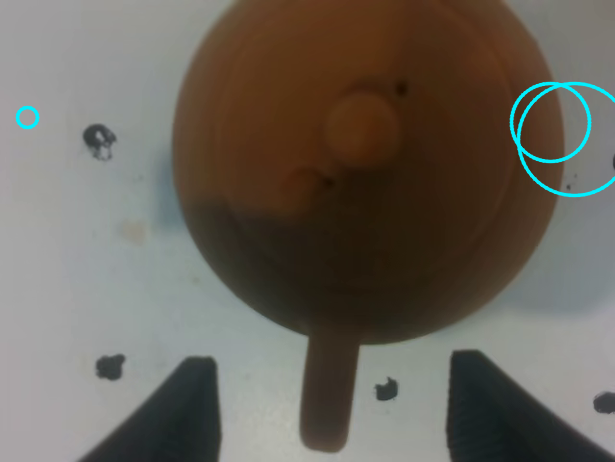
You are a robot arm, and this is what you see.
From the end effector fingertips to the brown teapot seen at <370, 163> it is 0.046 meters.
